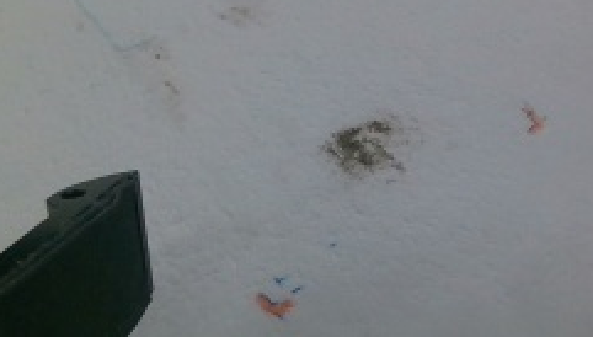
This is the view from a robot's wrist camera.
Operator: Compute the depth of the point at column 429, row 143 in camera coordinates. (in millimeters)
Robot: Close to 157 mm.
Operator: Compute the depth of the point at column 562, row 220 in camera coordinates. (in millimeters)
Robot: Close to 141 mm.
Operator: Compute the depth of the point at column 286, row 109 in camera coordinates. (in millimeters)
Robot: Close to 165 mm.
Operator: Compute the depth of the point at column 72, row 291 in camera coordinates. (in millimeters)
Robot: Close to 73 mm.
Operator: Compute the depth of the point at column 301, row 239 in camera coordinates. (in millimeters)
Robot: Close to 139 mm.
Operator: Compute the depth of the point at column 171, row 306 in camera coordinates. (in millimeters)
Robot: Close to 129 mm.
